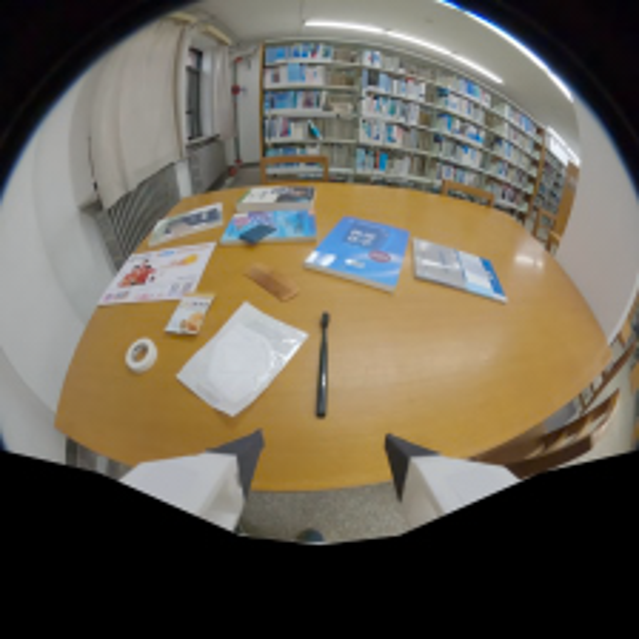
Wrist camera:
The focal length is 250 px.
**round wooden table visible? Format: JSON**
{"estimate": true}

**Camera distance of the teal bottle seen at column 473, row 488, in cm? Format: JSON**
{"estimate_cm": null}

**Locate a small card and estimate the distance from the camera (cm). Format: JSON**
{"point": [189, 315], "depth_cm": 42.9}

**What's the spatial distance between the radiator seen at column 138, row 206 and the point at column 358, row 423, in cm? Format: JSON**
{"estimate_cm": 210.1}

